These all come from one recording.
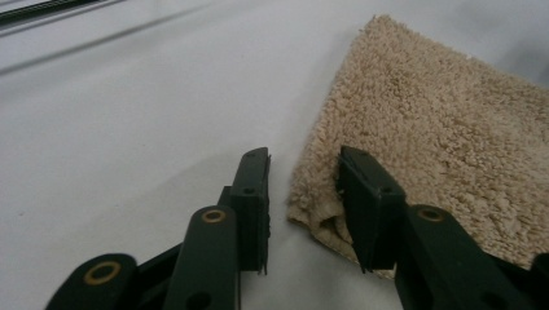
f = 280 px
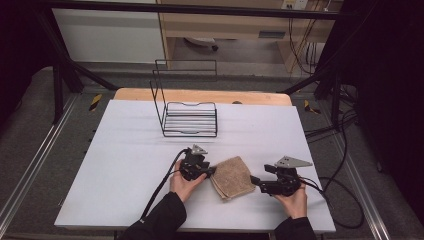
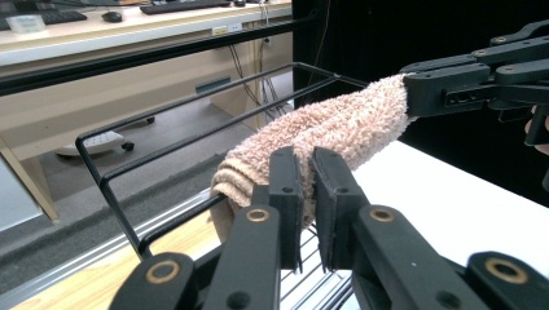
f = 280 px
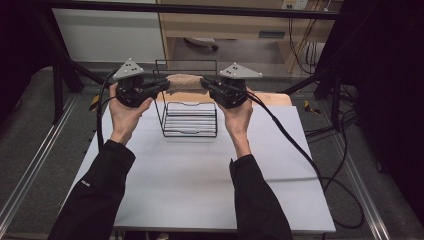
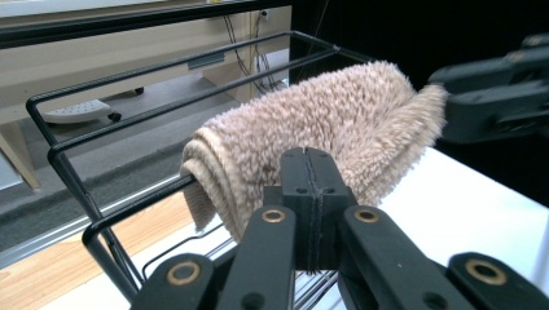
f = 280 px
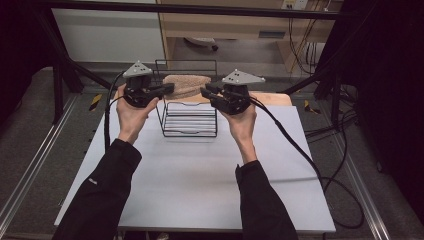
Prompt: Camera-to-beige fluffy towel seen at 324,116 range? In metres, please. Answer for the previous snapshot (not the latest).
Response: 0.134

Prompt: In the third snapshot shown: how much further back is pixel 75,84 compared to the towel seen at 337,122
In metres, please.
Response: 0.961

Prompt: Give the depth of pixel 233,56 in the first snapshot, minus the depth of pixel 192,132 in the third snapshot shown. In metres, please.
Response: -1.676

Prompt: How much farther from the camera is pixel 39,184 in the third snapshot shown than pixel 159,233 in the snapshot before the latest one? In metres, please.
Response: 0.817

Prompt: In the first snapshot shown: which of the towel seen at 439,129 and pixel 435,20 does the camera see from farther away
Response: pixel 435,20

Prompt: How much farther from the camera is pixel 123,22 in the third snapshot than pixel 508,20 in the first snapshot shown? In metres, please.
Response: 0.922

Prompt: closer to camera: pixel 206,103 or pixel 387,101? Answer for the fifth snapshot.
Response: pixel 387,101

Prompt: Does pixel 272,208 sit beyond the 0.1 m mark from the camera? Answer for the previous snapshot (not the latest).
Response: Nope

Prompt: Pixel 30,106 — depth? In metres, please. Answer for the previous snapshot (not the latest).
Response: 0.145

